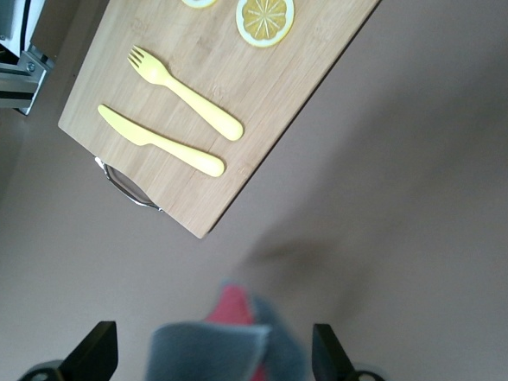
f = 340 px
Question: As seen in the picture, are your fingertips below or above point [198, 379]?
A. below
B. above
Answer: B

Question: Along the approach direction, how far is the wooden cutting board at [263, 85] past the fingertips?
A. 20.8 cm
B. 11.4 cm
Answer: A

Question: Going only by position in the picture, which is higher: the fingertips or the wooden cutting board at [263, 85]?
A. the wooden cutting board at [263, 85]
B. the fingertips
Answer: A

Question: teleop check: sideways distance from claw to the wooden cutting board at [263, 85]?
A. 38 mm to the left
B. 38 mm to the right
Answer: B

